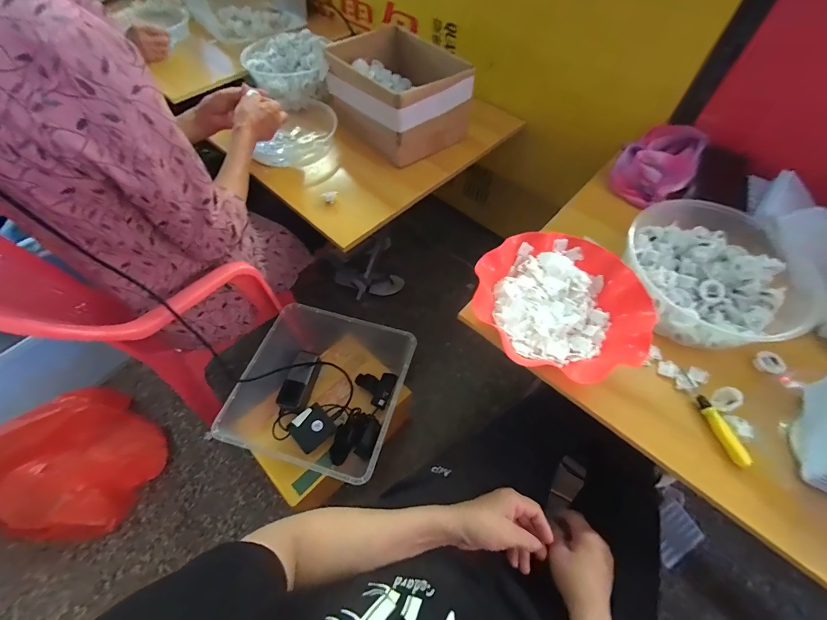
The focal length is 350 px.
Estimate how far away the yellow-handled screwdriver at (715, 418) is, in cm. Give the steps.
Opposite edges: (689, 369), (743, 468)
True size across the view ≈ 13.9 cm
Size in the image = sqrt((743 - 689)^2 + (468 - 369)^2) = 113 px
Distance = focal length * true size / size in the image = 350 * 13.9 / 113 = 43.1 cm
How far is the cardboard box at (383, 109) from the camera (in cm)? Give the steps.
Opposite edges: (327, 87), (473, 87)
True size across the view ≈ 33.2 cm
Size in the image = 473 - 327 = 146 px
Distance = focal length * true size / size in the image = 350 * 33.2 / 146 = 79.6 cm
